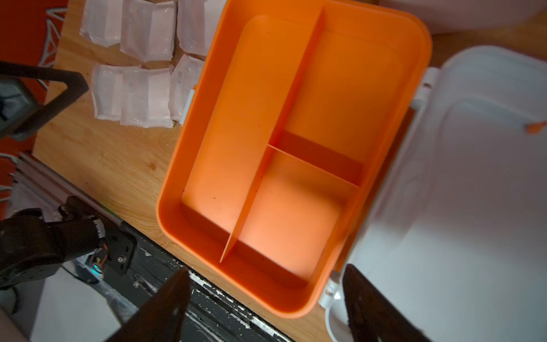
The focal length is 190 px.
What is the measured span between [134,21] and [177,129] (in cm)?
20.5

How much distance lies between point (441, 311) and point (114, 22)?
0.613 m

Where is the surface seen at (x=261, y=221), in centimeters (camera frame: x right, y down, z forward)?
(-0.6, 4.6, 17.4)

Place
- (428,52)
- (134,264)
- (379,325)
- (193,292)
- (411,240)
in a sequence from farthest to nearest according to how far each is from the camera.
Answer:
(134,264), (193,292), (411,240), (428,52), (379,325)

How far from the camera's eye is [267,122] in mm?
175

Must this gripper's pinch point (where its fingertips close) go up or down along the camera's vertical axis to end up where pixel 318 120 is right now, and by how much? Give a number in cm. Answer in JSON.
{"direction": "up", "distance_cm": 8.7}

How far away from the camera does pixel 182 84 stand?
31.1 cm

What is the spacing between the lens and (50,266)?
0.287m

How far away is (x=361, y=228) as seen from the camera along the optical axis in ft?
0.469

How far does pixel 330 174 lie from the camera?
150 mm

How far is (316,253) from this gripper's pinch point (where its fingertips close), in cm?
7.7

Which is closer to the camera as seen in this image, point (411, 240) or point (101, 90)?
point (411, 240)

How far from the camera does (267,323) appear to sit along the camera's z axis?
0.285m

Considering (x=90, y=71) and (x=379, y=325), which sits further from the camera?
(x=90, y=71)

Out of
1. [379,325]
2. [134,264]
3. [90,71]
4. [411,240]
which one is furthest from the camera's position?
[90,71]

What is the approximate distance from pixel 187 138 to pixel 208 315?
28.7cm

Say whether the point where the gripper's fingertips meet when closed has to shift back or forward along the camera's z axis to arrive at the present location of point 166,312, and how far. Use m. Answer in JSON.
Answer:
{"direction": "back", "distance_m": 0.022}

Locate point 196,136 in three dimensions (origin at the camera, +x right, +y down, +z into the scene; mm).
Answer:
(-70, -28, 187)

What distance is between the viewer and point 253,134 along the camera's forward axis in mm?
179

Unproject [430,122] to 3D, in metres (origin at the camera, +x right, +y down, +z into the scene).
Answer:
(0.121, -0.031, 0.143)

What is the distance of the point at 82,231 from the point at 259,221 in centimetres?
37.9

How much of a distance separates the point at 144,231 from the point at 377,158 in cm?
39.3

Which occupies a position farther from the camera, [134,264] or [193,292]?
[134,264]

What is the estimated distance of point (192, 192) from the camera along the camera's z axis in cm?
19.7

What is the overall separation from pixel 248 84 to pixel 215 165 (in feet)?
0.261

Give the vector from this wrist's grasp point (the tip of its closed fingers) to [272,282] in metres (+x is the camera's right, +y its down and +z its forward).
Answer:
(0.004, 0.043, 0.072)

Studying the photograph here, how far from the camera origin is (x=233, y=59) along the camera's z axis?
187 millimetres
